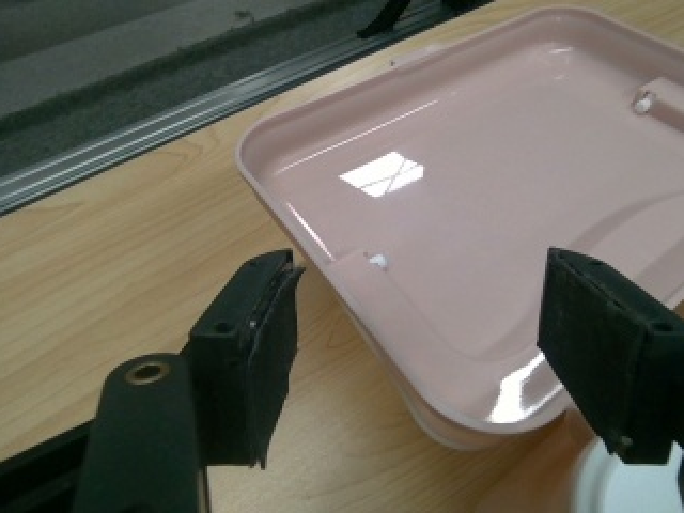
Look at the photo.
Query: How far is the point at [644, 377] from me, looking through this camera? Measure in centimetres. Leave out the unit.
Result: 6.8
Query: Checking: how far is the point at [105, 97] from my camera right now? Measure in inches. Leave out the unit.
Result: 47.9
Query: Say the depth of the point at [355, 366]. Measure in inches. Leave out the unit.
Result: 9.7
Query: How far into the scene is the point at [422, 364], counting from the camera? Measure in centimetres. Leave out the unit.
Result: 14.2
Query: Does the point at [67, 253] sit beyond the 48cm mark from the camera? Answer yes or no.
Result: No
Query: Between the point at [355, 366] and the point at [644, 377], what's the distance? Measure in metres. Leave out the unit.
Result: 0.188
